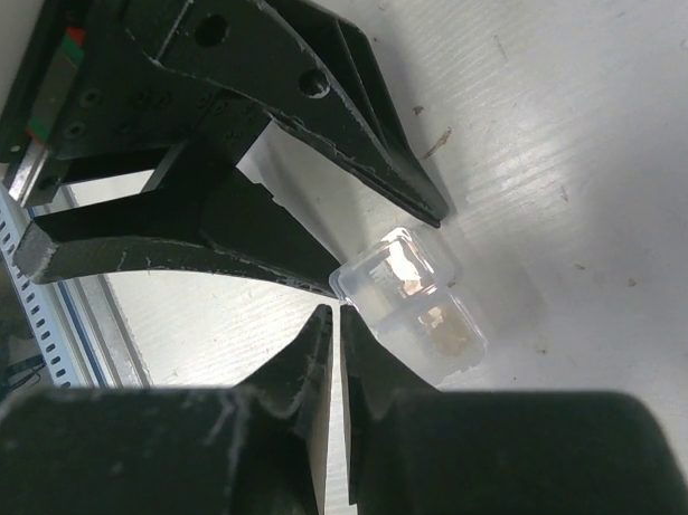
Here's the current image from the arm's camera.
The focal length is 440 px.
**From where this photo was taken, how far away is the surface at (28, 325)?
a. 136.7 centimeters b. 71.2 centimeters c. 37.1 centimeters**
c

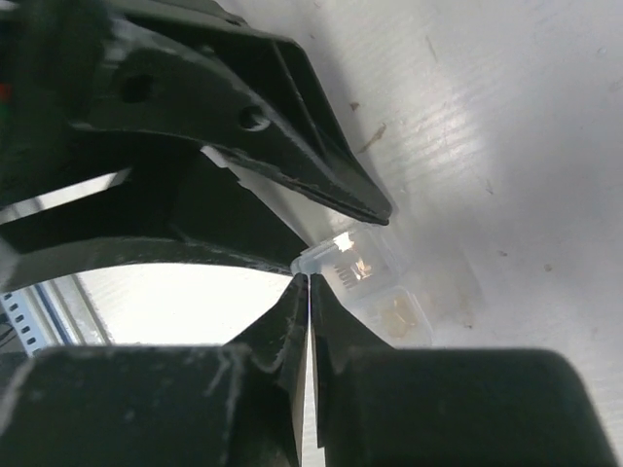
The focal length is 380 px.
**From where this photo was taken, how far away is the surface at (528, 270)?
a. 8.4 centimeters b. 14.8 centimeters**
b

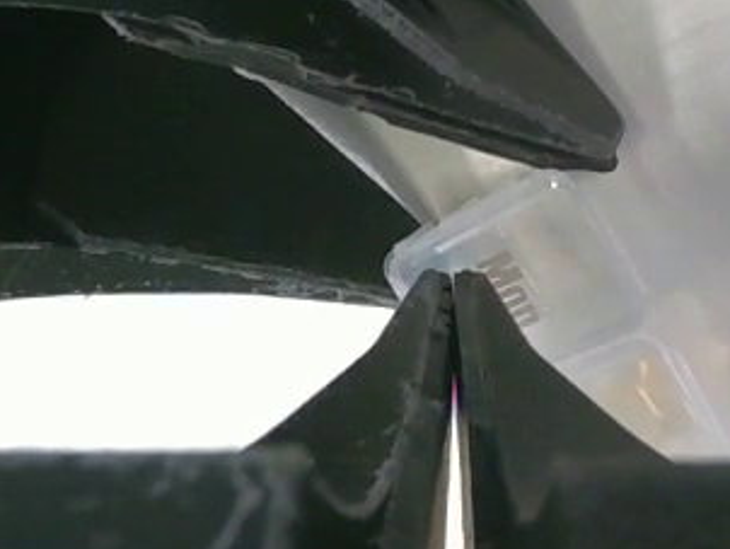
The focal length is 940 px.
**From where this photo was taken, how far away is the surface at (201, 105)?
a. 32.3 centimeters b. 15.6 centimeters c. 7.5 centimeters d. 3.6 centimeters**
b

